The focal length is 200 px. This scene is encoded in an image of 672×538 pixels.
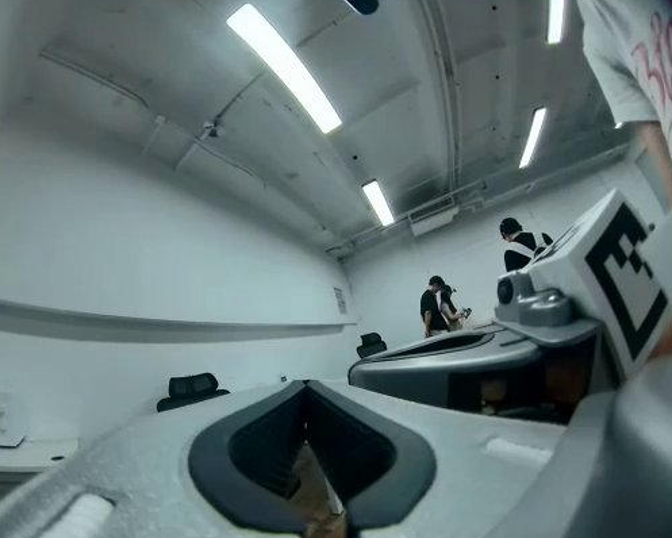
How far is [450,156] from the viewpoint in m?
3.04

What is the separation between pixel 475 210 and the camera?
3940 millimetres

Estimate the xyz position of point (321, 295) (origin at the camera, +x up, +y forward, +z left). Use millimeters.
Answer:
(-459, 3495, 256)

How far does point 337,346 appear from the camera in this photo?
11.867 feet

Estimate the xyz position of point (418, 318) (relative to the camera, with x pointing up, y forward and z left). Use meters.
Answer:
(-1.053, 4.248, -1.808)

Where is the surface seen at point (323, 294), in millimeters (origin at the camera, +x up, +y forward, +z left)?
(-449, 3609, 215)

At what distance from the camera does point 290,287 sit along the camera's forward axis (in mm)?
2748

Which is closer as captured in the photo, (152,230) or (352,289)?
(152,230)

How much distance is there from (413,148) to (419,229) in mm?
1862

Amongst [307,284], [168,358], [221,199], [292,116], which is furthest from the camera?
[307,284]

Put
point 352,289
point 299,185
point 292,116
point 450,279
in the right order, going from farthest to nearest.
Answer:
point 352,289 → point 450,279 → point 299,185 → point 292,116

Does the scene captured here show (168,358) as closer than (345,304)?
Yes

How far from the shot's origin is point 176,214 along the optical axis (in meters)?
1.50

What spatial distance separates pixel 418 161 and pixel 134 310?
4.08 meters

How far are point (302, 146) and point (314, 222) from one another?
4.138ft

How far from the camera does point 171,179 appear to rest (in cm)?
153.6

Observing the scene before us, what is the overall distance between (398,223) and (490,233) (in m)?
2.08

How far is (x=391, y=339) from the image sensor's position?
4353 millimetres

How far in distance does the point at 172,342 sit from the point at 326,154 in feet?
8.47

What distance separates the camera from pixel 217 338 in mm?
1593

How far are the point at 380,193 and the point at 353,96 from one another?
129.1 cm

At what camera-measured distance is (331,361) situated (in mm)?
3249

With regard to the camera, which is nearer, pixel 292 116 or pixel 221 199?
pixel 292 116
